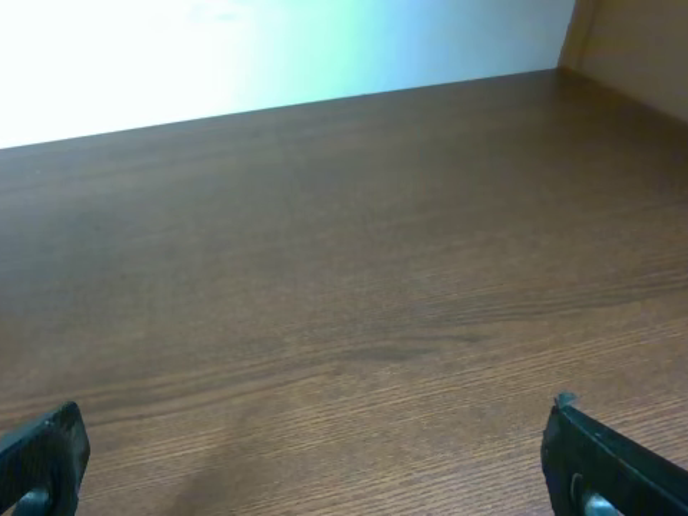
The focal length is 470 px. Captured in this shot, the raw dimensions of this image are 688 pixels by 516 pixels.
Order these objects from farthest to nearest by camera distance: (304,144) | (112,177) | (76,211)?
(304,144) → (112,177) → (76,211)

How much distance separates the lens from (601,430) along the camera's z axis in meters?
0.083

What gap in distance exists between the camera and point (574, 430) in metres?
0.087

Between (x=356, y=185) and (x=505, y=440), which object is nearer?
(x=505, y=440)

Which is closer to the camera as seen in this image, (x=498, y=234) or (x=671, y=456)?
(x=671, y=456)

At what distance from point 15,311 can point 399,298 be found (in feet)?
0.921

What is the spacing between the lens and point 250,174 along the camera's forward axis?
0.473 m

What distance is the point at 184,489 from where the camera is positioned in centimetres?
23.1

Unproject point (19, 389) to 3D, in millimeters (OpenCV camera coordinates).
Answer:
(-201, 81, 275)

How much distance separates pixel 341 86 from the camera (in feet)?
2.016

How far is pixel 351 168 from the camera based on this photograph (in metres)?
0.478

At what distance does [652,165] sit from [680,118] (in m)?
0.135

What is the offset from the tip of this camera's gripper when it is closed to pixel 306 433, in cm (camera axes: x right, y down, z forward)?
(-1.5, 6.2, 16.0)

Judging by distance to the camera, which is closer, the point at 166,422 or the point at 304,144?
the point at 166,422

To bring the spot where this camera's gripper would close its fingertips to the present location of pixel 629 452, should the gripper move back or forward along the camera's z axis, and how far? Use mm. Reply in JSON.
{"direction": "back", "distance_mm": 19}

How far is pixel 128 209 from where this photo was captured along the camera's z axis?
16.71 inches

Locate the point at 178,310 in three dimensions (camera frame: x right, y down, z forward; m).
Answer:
(-0.119, 0.037, 0.326)

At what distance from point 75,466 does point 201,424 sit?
7.11 inches

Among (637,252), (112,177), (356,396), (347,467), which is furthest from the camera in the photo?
(112,177)

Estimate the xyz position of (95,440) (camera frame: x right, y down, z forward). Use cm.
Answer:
(-13.9, 10.2, 25.0)

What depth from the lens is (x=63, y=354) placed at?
295mm

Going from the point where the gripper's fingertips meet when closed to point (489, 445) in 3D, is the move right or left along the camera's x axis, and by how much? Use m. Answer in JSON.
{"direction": "right", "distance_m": 0.083}

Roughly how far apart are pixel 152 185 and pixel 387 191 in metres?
0.235

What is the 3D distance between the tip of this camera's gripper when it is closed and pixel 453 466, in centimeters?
17.5

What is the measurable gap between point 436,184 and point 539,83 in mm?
316

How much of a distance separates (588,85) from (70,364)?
0.688 meters

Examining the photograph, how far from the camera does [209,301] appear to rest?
33.2cm
